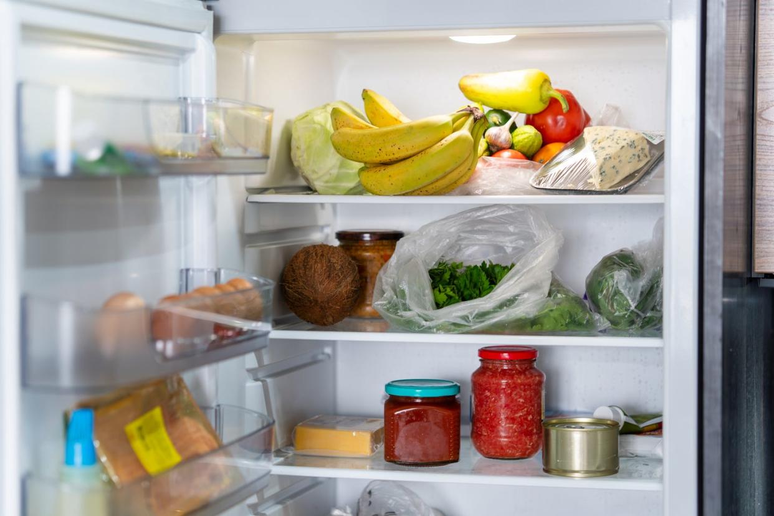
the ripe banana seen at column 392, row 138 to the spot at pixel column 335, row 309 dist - 0.7 ft.
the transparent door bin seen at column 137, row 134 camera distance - 3.9 ft.
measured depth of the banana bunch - 5.0 ft.
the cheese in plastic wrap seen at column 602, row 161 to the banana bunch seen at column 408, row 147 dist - 0.7 ft.
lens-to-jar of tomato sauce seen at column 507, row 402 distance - 5.2 ft.
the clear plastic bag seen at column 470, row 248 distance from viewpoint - 5.5 ft.
